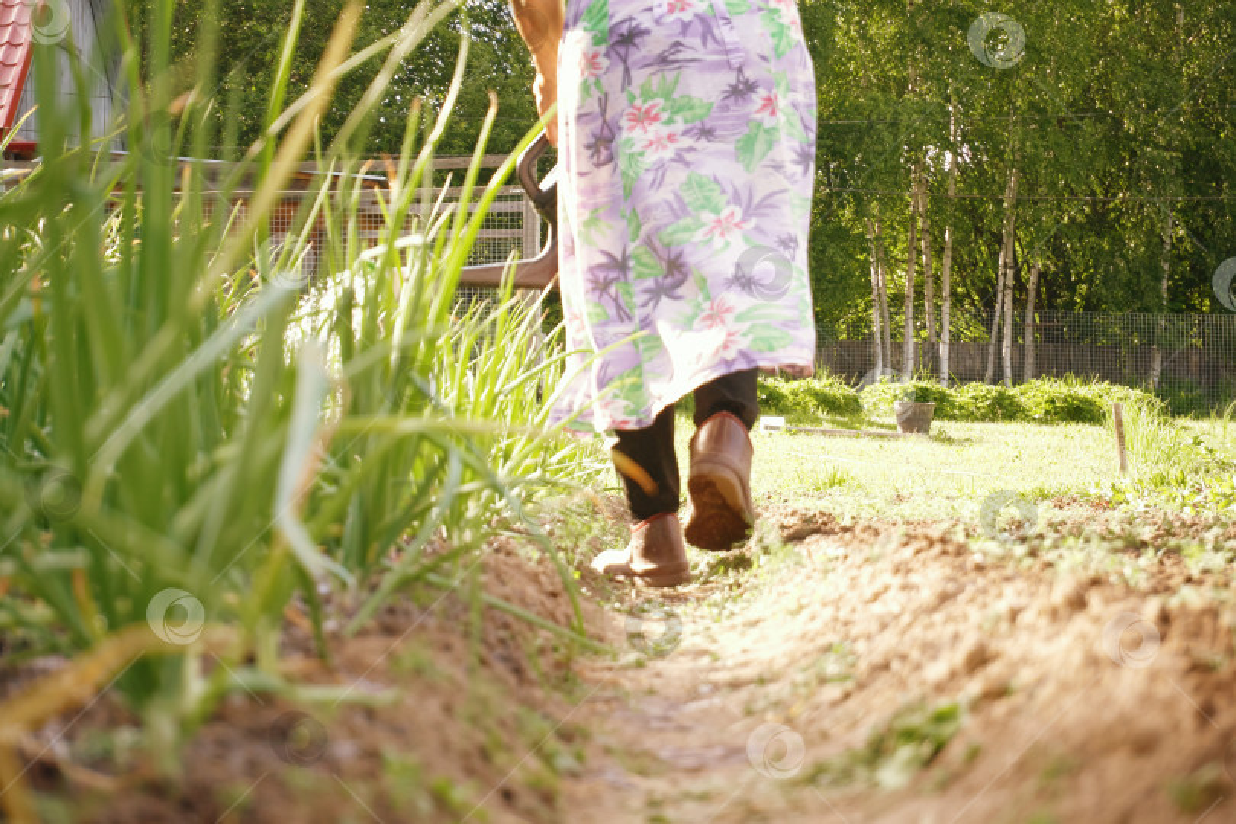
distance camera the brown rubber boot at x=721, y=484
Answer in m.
Roughly 2.78 m from the viewpoint.
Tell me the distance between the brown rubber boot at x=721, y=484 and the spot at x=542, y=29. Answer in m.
About 1.09 m, straight-line.
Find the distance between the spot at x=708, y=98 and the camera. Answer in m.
Maybe 2.96 m.
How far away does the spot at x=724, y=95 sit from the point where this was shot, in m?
Looks like 2.96 m.
